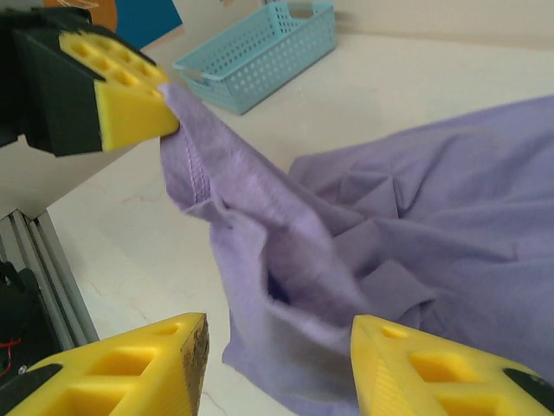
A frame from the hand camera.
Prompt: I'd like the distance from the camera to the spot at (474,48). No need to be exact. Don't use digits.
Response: Five hundred forty-eight millimetres.

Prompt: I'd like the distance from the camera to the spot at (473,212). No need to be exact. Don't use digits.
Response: Three hundred eighteen millimetres.

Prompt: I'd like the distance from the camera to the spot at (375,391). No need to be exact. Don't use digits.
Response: Seventy-four millimetres.

